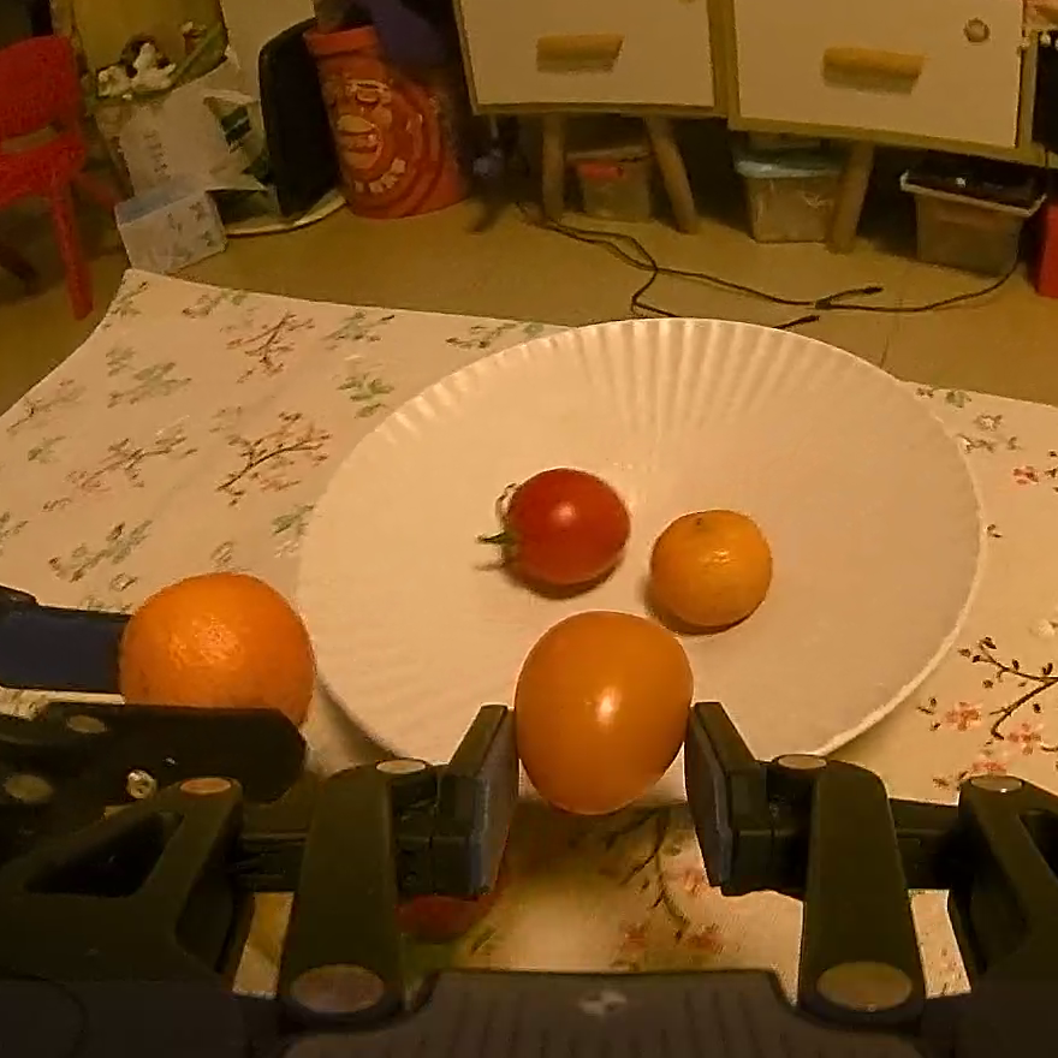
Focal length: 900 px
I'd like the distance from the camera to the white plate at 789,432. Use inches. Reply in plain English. From where the picture was taken, the white plate at 789,432 is about 12.4 inches away.
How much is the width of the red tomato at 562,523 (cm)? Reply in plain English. The true width of the red tomato at 562,523 is 4.2 centimeters.
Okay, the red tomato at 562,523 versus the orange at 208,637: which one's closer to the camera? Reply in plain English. Comparing the red tomato at 562,523 and the orange at 208,637, the smaller distance from the camera belongs to the orange.
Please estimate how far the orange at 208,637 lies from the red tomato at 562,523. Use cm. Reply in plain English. The straight-line distance between the orange at 208,637 and the red tomato at 562,523 is 13.7 centimeters.
